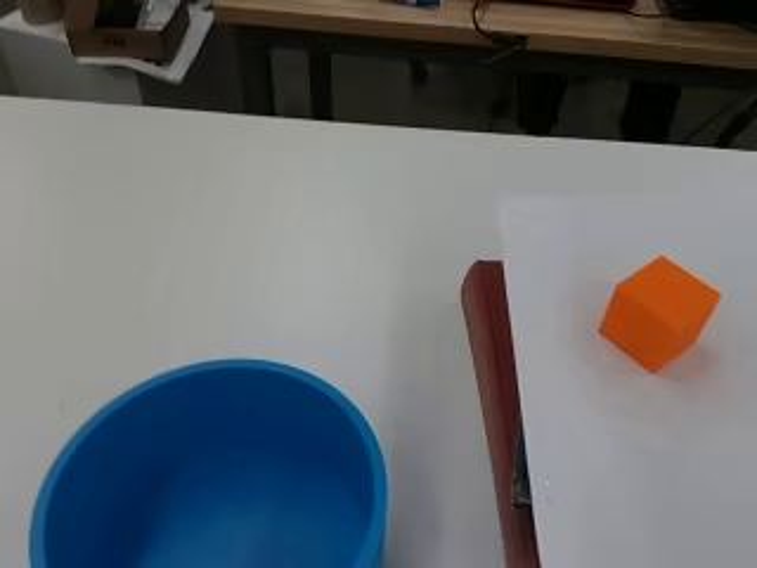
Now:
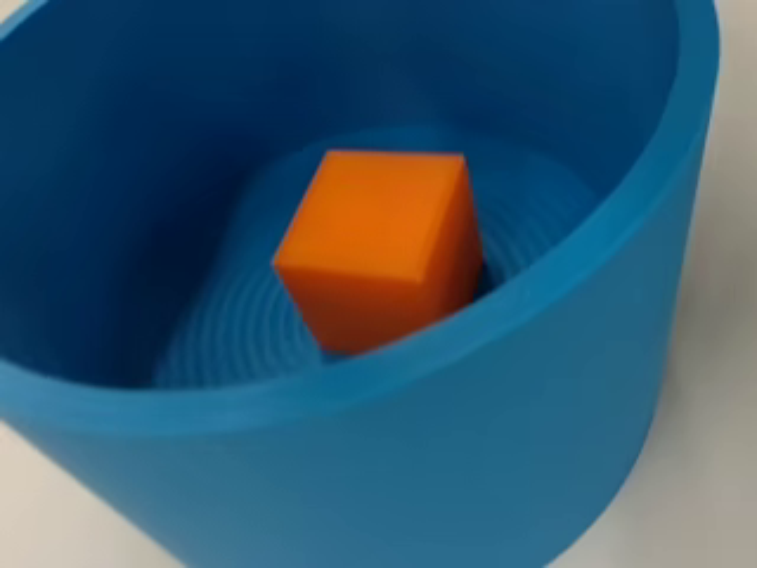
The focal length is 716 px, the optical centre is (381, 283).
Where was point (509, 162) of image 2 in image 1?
[324, 482]
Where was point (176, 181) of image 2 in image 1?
[134, 493]
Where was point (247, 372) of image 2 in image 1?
out of view
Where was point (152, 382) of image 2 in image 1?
out of view
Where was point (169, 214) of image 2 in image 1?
[128, 512]
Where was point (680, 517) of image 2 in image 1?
out of view
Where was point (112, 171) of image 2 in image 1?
[105, 499]
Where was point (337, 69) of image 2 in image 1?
[233, 428]
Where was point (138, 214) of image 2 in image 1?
[113, 517]
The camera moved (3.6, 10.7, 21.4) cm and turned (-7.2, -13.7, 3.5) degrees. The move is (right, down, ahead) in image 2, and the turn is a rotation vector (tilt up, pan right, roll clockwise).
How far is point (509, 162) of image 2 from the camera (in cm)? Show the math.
In image 1: (324, 482)
Lens distortion: small
With the camera's turn undone = (324, 482) rotated by (7.2, 13.7, -3.5) degrees = (505, 387)
Shift in y = 387 - 162 = 225 px
Pixels from centre = 387 - 283 = 104 px
Depth = (focal length * move down - pixels from centre * move ahead) / shift = (716 * 10.7 - 104 * 21.4) / 225 = (7661.2 - 2225.6) / 225 = 5435.6 / 225 = 24.2 cm
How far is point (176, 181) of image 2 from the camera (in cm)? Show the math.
In image 1: (134, 493)
Lens distortion: small
With the camera's turn undone = (134, 493) rotated by (7.2, 13.7, -3.5) degrees = (328, 399)
Shift in y = 399 - 181 = 218 px
Pixels from centre = 399 - 283 = 116 px
Depth = (focal length * move down - pixels from centre * move ahead) / shift = (716 * 10.7 - 116 * 21.4) / 218 = (7661.2 - 2482.4) / 218 = 5178.8 / 218 = 23.8 cm
